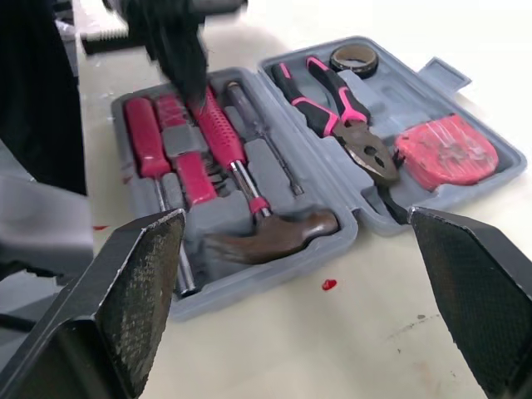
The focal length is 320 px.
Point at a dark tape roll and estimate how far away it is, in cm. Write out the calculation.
Location: (359, 58)
Endpoints: (334, 53), (377, 66)
Size in pixels = √((377 - 334)² + (66 - 53)²) = 45 px
Physical size ≈ 4.2 cm
Depth = focal length · physical size / size in pixels = 320 · 4.2 / 45 = 29.9 cm
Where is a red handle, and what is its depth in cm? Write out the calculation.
Location: (145, 133)
Endpoints: (133, 142), (160, 134)
Size in pixels = √((160 - 133)² + (142 - 134)²) = 28 px
Physical size ≈ 2.0 cm
Depth = focal length · physical size / size in pixels = 320 · 2.0 / 28 = 22.9 cm
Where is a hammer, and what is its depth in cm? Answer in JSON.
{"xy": [278, 238], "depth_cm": 17.7}
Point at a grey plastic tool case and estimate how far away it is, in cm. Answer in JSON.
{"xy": [401, 97], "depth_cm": 27.2}
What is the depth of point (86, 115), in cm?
28.3
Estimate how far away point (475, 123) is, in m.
0.238
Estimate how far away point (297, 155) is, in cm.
21.8
